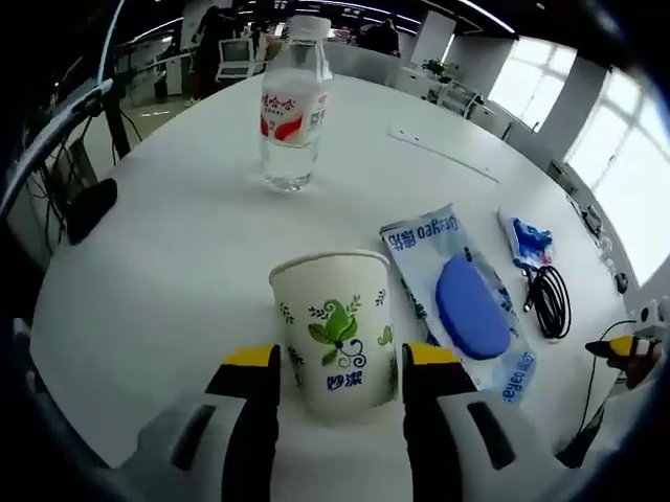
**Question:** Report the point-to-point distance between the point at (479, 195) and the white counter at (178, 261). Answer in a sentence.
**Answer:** That's roughly 43.2 cm.

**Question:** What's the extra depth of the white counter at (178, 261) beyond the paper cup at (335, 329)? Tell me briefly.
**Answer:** Close to 5.6 cm.

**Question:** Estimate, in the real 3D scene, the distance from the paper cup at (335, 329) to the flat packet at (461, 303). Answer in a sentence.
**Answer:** It comes to 13.3 cm.

